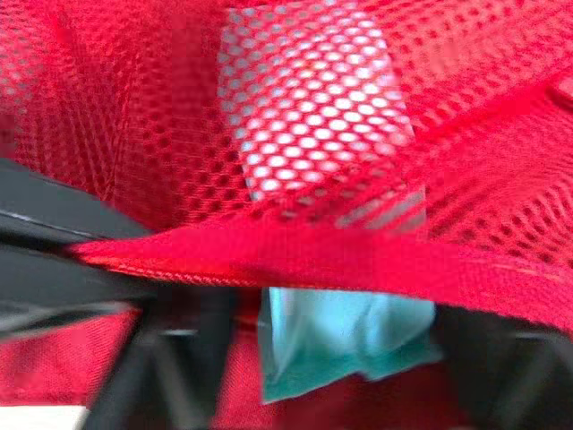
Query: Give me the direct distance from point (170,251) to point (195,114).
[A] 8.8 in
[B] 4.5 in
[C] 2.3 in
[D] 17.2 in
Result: C
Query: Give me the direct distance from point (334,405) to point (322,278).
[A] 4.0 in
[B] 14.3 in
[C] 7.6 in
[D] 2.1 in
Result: D
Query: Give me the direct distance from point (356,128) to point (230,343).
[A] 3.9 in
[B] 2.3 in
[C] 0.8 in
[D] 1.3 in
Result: B
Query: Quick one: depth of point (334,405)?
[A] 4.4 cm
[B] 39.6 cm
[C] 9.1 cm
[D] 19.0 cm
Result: C
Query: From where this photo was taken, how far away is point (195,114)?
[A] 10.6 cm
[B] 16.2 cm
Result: A
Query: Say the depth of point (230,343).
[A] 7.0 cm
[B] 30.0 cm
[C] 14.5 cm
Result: A
